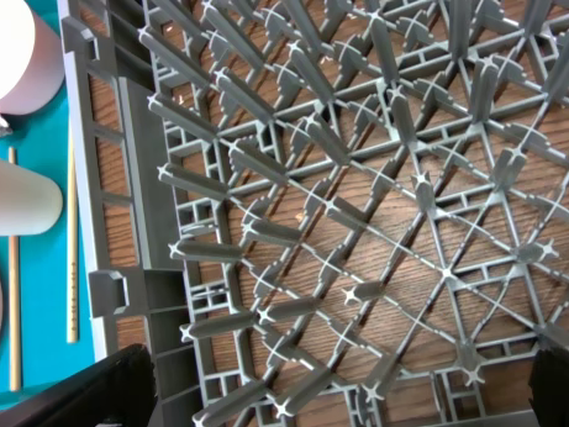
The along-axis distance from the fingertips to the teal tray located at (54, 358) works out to 21.1 cm.
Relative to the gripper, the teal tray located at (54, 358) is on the left.
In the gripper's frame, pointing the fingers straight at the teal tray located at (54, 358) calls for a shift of 27.2 cm to the left and 20.2 cm down.
